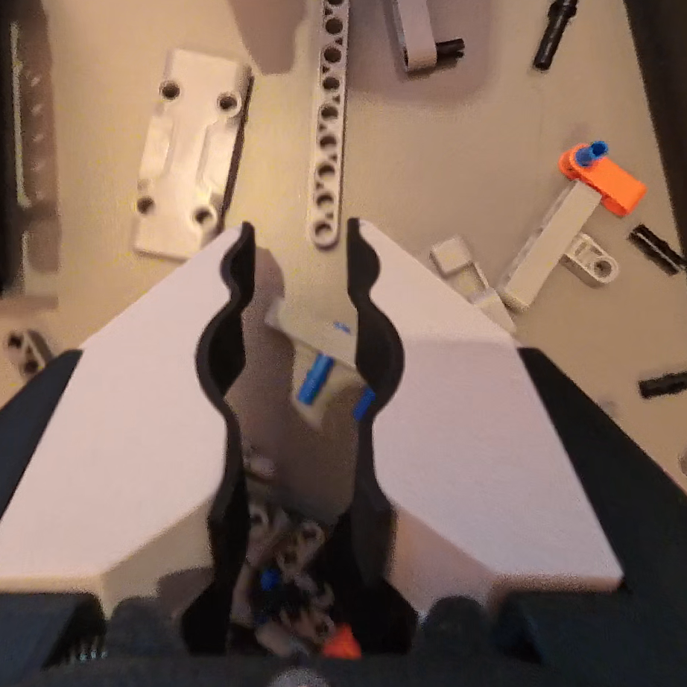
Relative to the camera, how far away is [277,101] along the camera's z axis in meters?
0.164

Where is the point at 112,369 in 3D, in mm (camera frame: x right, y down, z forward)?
(-35, 3, 88)

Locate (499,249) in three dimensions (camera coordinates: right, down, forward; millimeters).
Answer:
(43, -28, 170)

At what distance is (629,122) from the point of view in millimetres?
170

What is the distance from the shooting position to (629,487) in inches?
3.02

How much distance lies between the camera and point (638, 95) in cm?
17.0

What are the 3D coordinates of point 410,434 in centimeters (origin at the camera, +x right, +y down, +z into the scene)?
(0.8, 1.1, 8.2)

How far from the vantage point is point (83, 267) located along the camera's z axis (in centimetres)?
16.3

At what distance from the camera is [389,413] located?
0.084 metres

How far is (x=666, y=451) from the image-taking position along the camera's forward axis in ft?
0.580

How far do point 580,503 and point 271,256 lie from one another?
113 millimetres

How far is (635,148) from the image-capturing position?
0.171m

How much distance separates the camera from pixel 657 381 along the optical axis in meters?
0.171
